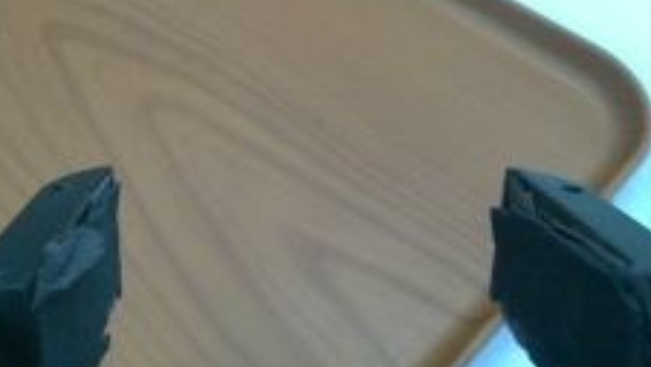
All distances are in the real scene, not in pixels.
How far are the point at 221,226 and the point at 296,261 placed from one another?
27 mm

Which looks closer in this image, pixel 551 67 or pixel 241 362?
pixel 241 362

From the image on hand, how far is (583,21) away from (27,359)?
0.24 m

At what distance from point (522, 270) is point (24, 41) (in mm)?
220

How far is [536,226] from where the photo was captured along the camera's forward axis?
9.2cm

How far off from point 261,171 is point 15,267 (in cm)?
14.3

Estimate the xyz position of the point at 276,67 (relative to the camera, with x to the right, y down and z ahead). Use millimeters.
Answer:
(-19, -43, 235)

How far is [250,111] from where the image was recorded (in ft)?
0.73

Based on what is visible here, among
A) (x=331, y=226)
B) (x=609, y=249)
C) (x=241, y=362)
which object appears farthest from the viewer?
(x=331, y=226)

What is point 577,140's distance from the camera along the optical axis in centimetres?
21.9

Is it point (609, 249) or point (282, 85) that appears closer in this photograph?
point (609, 249)

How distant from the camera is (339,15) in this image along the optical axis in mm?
250

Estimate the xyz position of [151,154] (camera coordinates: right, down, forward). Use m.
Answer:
(-0.060, -0.010, 0.213)

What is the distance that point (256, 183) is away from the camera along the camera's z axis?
208 millimetres

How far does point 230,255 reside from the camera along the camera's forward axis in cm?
19.4

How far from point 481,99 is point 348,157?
0.175 ft

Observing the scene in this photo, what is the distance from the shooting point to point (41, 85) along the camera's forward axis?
0.752 feet

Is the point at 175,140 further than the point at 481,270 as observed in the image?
Yes

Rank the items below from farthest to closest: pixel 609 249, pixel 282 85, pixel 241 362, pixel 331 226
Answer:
pixel 282 85
pixel 331 226
pixel 241 362
pixel 609 249

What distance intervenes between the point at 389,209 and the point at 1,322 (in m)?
0.15

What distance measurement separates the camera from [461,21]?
0.816 ft

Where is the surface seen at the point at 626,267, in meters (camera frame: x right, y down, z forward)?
(0.034, 0.010, 0.077)

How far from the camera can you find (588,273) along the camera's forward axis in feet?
0.27
